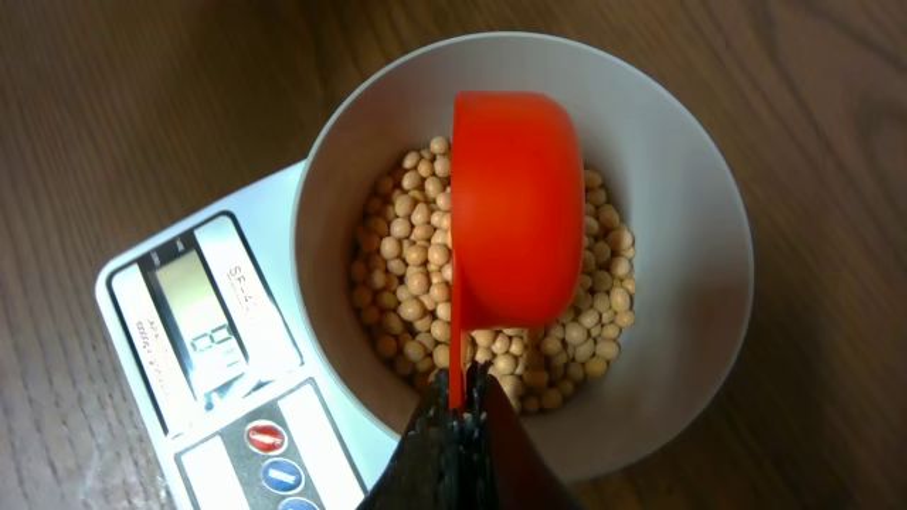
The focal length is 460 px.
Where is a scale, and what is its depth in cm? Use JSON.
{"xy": [269, 441], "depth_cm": 16.1}
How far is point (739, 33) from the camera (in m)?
0.24
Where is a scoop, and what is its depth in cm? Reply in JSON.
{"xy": [515, 156], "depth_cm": 10.1}
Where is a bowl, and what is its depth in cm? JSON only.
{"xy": [649, 149], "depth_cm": 13.8}
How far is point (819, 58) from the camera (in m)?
0.24
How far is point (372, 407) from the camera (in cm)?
10.6
